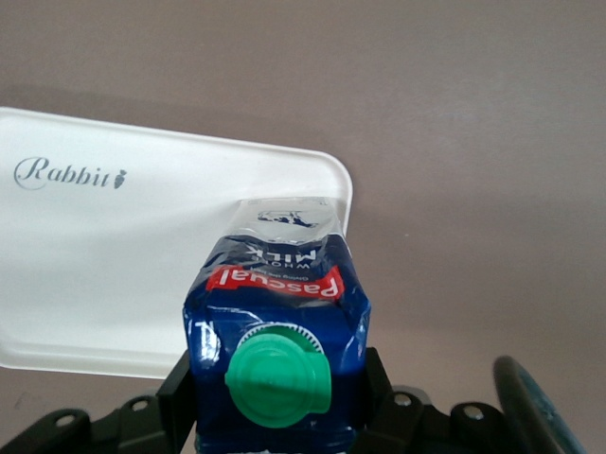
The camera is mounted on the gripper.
1. Tell me the distance between the camera and the milk at (274, 303).
0.130 m
2. What distance is the cream tray at (105, 265) from the camera at?
0.312 m
3. Which has the larger distance to the camera, the surface at (532, 362) or the surface at (206, 320)?
the surface at (532, 362)
4. Now find how far the surface at (90, 169) is from the milk at (274, 303).
0.242 m
5. Looking at this photo, what's the depth of the surface at (90, 169)?
0.293 m
6. What is the distance between the camera and the surface at (83, 389)?
0.336 m
7. What is the depth value of the surface at (240, 297)?
0.130 m
8. How far is the surface at (304, 401) from me, looking through this camera?
0.125 m
